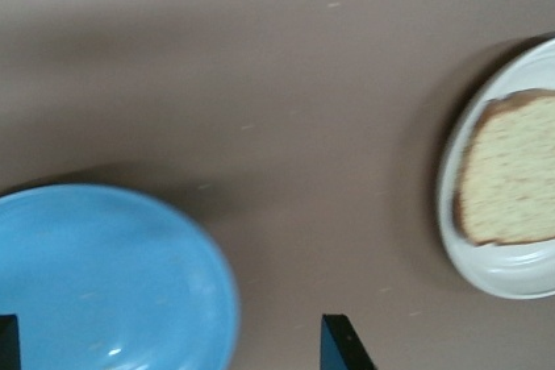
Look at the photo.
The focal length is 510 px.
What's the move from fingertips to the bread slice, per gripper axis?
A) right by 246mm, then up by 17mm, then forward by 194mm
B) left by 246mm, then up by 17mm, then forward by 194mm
A)
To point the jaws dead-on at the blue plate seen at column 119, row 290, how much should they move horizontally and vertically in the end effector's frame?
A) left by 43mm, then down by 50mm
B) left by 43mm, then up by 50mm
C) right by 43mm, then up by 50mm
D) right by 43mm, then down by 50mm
A)
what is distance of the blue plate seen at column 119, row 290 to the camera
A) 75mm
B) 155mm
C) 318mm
C)
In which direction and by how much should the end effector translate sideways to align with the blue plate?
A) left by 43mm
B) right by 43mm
A)
